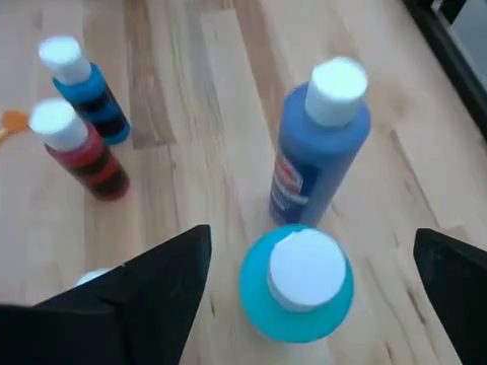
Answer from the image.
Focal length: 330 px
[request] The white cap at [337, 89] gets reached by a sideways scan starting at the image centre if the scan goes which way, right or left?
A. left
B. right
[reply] B
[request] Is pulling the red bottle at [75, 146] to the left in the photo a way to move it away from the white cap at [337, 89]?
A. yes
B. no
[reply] A
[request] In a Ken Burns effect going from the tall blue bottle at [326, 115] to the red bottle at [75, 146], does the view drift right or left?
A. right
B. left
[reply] B
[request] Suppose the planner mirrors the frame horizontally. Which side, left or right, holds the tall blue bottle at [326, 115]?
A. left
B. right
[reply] A
